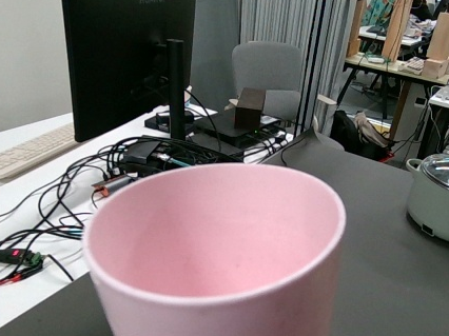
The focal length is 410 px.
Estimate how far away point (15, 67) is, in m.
2.170
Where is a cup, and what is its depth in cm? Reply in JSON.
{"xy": [220, 307], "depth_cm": 8.0}
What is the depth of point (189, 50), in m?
1.159
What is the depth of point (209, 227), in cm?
14.6
